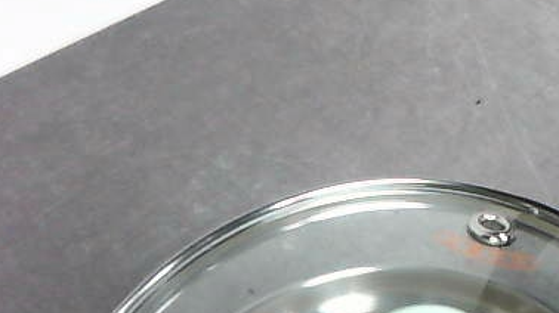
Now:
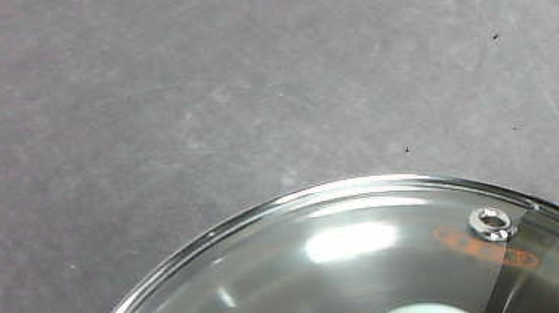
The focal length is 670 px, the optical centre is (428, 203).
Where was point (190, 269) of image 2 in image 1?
moved
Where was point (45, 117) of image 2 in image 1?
[61, 185]
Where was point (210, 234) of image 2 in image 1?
moved
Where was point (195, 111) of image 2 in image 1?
[201, 177]
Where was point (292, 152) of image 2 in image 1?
hidden
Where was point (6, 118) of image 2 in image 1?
[25, 187]
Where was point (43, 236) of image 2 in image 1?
[60, 299]
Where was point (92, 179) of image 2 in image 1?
[105, 243]
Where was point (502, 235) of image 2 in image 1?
moved
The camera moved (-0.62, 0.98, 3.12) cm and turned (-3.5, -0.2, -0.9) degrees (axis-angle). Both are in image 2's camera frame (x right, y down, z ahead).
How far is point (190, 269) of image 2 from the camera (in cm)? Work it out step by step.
Match in image 1: it moved, so can't triangulate
Estimated depth ~ 17.3 cm
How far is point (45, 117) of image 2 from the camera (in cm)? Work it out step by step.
Match in image 1: (61, 185)
Lens distortion: small
Without the rotation = (61, 185) rotated by (3.5, 0.2, 0.9) degrees = (63, 138)
Shift in y = 138 - 117 = 21 px
Pixels from centre = 138 - 203 = -65 px
Depth = (focal length * move down - pixels from centre * move ahead) / shift = (670 * 0.98 - (-65) * 3.12) / 21 = (656.6 - (-202.8)) / 21 = 859.4 / 21 = 40.9 cm
